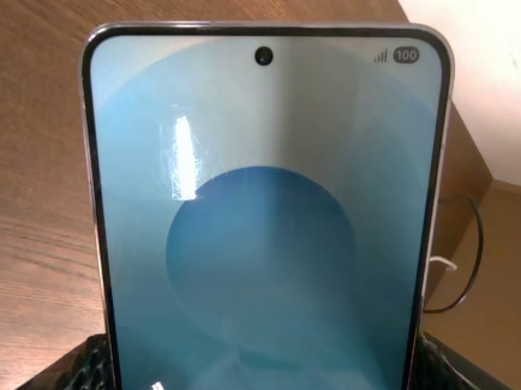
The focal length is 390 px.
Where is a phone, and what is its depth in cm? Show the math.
Location: (267, 125)
Edge pixels: (96, 227), (431, 227)
Span in the image = 431 - 96 = 335 px
Real span: about 7.0 cm
Depth = focal length * real span / span in the image = 390 * 7.0 / 335 = 8.1 cm
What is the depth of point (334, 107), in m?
0.076
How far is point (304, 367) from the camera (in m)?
0.090
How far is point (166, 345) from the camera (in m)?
0.089
